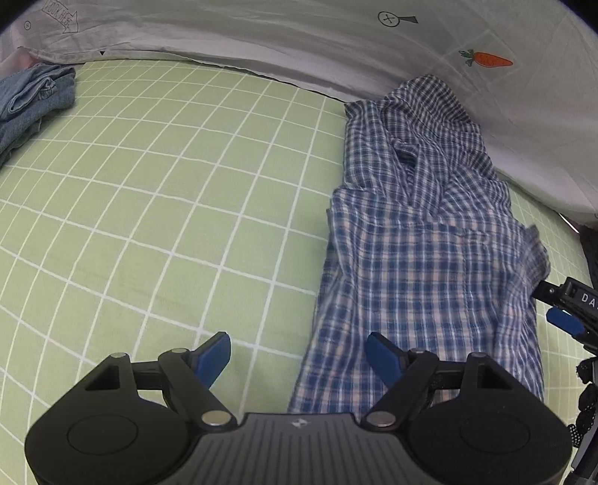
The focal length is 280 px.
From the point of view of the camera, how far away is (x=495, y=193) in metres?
0.29

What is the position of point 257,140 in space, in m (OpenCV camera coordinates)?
(-0.039, -0.124, 0.242)

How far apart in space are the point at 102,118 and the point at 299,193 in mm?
246

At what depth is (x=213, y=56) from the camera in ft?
0.99

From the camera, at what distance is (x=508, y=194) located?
11.73 inches

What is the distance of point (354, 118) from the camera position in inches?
10.81

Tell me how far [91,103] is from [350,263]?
0.37 m

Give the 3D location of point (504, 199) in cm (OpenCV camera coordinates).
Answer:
(27.6, -9.6, 29.0)

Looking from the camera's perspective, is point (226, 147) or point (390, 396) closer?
point (390, 396)

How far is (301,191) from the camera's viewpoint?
22.4 centimetres

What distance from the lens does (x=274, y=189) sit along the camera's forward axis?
0.718ft

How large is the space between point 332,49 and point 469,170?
0.810ft

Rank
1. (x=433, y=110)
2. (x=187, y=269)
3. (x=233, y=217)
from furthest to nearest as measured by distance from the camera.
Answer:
(x=433, y=110), (x=233, y=217), (x=187, y=269)

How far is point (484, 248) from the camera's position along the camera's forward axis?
187mm

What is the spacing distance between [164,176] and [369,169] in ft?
0.56

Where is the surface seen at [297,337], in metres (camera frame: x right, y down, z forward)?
(-0.001, 0.042, 0.171)

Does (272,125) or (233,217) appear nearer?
(233,217)

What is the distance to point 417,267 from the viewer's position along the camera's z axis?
0.584 feet

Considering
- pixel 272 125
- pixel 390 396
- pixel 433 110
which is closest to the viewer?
pixel 390 396

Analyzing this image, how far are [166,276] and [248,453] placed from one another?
146 mm

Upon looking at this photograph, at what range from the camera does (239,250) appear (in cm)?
18.8

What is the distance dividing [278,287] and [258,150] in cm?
13.5
